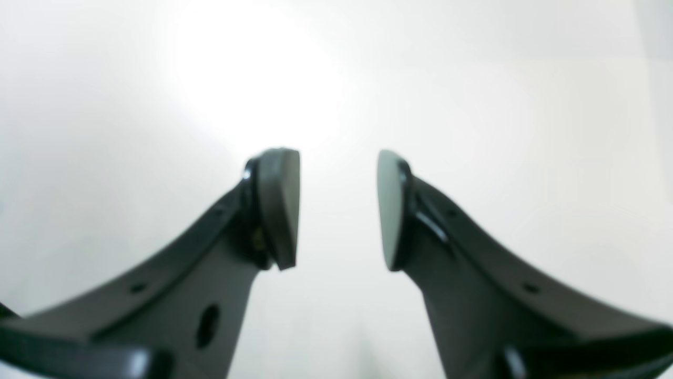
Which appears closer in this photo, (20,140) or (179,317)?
(179,317)

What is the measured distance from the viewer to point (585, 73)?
252 mm

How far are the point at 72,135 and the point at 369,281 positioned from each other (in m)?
0.242

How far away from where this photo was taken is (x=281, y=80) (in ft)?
0.754

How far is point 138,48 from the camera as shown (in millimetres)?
232

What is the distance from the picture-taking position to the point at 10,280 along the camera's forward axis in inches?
7.31

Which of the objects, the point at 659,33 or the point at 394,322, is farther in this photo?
the point at 659,33

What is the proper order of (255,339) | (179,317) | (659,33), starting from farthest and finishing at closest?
(659,33)
(255,339)
(179,317)

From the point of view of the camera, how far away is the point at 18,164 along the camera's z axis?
0.203 meters

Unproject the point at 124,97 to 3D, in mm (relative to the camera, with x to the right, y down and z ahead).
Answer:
(-164, -71, 220)

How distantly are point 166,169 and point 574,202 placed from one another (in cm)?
30.9

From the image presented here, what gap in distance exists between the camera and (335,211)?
209mm

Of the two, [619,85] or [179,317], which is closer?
[179,317]

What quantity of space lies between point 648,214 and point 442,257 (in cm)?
26.6

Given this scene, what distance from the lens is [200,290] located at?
65 mm

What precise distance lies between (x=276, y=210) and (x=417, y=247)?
0.043m

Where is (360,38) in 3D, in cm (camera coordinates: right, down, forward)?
(2.0, -12.9, 24.6)

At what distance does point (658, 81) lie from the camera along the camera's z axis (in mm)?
257

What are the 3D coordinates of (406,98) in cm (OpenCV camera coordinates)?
(5.6, -7.4, 23.4)

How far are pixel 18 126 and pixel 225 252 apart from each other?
0.841 ft

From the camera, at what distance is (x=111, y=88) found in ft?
0.727

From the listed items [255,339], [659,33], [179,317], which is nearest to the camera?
[179,317]

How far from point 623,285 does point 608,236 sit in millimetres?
36
